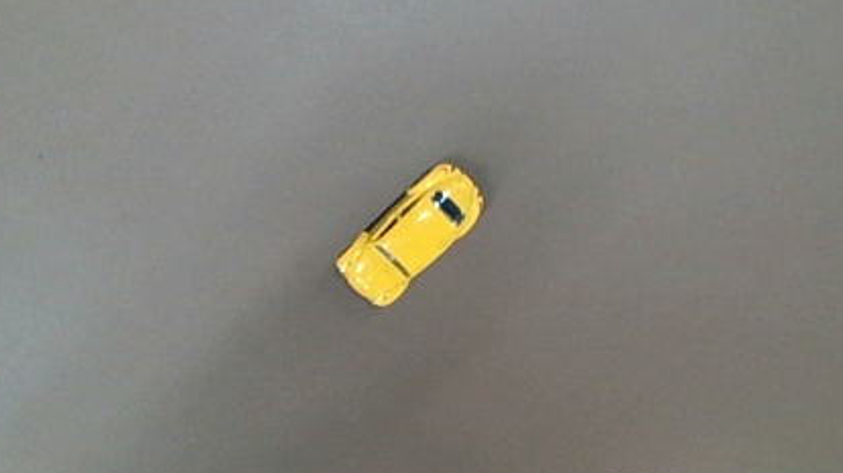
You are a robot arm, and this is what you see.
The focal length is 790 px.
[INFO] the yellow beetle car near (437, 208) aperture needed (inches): 1.8
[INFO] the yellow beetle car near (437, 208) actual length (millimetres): 105
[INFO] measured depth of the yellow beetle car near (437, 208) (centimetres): 50.6
